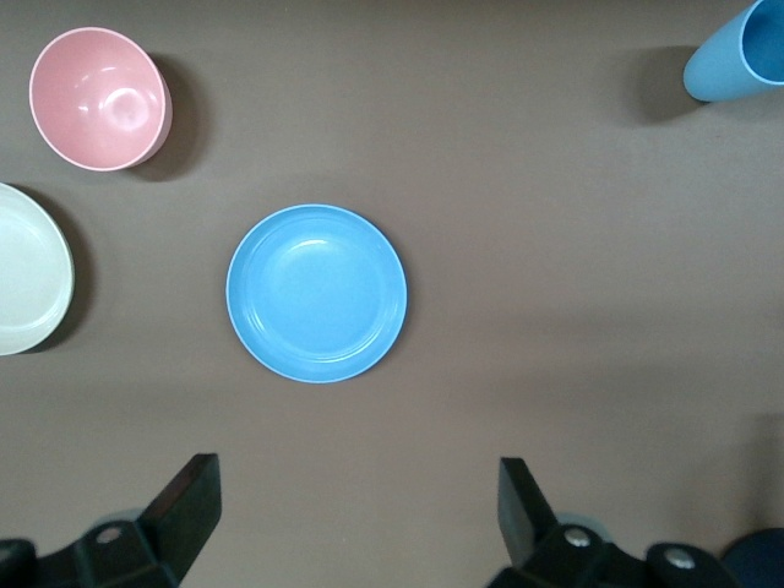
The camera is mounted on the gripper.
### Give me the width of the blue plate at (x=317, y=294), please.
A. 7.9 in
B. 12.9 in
A

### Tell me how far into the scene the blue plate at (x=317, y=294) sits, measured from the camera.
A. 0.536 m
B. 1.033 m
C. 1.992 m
A

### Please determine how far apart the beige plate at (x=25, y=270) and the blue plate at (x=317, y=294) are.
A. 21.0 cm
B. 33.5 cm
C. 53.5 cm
B

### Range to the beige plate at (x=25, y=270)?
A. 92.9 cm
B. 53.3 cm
B

